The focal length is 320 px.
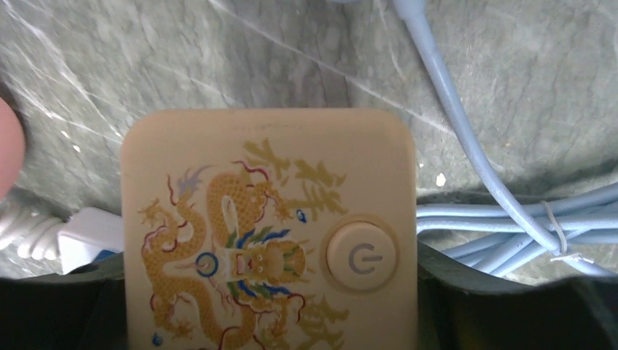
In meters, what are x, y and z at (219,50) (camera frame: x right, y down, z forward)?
(-0.044, -0.062, 0.155)

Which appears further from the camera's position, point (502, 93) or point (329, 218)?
point (502, 93)

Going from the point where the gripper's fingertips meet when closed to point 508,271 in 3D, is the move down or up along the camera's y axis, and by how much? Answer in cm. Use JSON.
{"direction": "down", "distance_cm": 3.5}

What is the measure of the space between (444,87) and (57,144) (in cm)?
23.5

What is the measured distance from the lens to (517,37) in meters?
0.13

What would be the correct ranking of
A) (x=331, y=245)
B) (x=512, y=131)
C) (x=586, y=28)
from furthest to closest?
(x=512, y=131) > (x=586, y=28) > (x=331, y=245)

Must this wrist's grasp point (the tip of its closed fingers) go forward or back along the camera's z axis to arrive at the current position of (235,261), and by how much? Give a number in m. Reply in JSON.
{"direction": "back", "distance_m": 0.085}

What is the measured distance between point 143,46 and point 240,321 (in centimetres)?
15.1

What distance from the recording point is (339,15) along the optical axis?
0.14m

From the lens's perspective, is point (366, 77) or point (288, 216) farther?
point (366, 77)

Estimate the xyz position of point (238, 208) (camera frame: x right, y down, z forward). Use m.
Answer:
(-0.014, 0.006, 0.064)

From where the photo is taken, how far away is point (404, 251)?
0.216 ft

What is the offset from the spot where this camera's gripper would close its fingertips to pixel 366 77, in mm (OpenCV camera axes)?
(34, -66, 4)

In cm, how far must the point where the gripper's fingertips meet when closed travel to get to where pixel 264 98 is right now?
6.3

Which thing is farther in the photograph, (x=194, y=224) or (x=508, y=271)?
(x=508, y=271)

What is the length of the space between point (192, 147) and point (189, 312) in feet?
0.11

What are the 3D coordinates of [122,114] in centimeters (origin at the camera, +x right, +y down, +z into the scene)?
(-10.8, -3.7, 18.3)

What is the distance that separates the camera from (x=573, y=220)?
14.8cm

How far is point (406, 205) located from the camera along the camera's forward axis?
0.215 feet

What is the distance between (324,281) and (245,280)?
0.02 meters

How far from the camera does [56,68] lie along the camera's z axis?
6.74 inches

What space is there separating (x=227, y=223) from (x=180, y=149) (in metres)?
0.02

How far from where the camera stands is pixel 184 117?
65 mm

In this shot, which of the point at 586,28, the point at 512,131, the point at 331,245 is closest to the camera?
the point at 331,245

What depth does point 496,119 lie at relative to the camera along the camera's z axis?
156mm

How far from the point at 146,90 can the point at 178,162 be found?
133 mm

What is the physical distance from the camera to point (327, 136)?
65 millimetres
